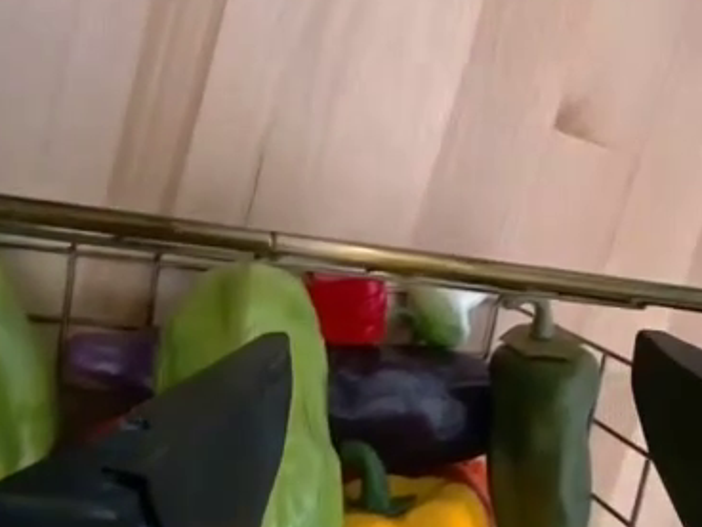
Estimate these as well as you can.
### What's the range from the camera to the dark green pepper seen at (538, 455)?
0.197m

### Of the purple eggplant seen at (407, 396) and point (561, 398), which is a longer way from the camera?
the purple eggplant seen at (407, 396)

### Now determine: point (430, 264) or point (184, 424), which is farther from the camera?
point (430, 264)

### So how far away from us is point (464, 348) in this picture?
0.276m

### What is the depth value of point (237, 386)?
0.082m

### How far off is point (659, 495) from whoever took this picture?
0.319m

